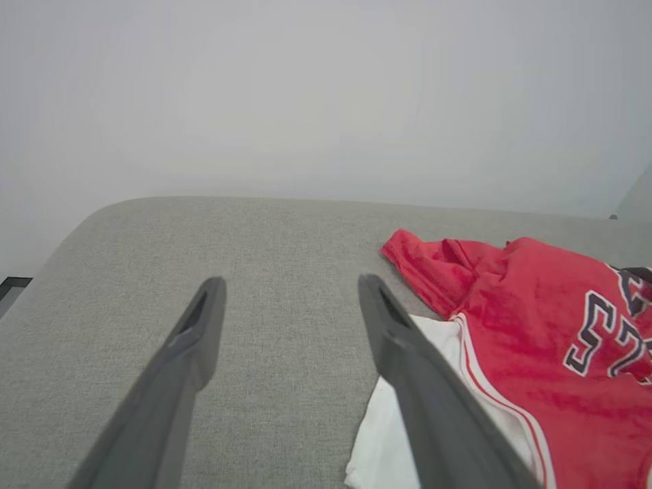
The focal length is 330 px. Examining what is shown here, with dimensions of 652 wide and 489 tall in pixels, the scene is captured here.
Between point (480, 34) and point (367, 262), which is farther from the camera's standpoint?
point (480, 34)

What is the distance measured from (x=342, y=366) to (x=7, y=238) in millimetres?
749

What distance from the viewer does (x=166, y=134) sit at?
20.93 inches

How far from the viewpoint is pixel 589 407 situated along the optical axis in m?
0.255

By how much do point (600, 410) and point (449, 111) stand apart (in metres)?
0.477

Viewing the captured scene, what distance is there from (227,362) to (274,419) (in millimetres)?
59

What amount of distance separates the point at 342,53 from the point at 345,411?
479mm

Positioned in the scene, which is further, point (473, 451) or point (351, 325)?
point (351, 325)

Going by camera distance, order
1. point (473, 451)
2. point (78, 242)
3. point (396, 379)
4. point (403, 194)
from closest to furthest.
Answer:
point (473, 451)
point (396, 379)
point (78, 242)
point (403, 194)

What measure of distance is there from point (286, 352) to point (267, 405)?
0.045 meters

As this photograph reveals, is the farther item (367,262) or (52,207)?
(52,207)

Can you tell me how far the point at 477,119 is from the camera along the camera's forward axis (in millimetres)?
598

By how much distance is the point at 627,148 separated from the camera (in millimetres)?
686

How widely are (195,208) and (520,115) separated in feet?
1.884

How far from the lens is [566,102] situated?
0.603 m

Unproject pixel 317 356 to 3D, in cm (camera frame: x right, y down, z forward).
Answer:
(-0.8, 9.1, 27.3)

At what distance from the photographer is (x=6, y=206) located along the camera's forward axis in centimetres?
56.5

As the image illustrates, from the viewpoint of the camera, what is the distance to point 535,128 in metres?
0.627

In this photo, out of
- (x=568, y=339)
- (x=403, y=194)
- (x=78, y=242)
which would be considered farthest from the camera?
(x=403, y=194)

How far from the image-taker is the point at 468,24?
1.625 feet

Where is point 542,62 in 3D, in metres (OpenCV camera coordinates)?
(0.348, -0.295, 0.549)

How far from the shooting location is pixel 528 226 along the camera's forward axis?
48.3 centimetres

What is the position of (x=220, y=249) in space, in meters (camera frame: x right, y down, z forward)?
(-0.122, 0.006, 0.375)
